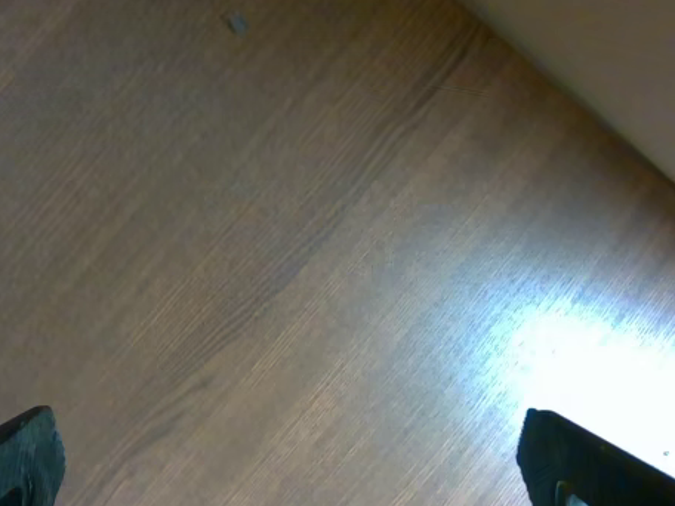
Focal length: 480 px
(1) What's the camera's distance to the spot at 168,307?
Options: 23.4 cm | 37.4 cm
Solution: 37.4 cm
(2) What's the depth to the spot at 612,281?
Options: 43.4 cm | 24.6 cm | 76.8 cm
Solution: 43.4 cm
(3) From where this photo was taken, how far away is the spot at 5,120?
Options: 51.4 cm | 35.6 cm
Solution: 35.6 cm
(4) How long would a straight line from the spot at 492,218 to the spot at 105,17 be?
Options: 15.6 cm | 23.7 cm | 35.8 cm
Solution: 35.8 cm
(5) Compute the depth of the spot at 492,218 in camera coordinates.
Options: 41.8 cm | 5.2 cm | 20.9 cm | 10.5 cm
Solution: 41.8 cm
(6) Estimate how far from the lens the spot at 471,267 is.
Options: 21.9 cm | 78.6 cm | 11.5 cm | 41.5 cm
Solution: 41.5 cm
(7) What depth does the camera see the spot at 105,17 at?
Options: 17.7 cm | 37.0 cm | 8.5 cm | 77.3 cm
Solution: 37.0 cm
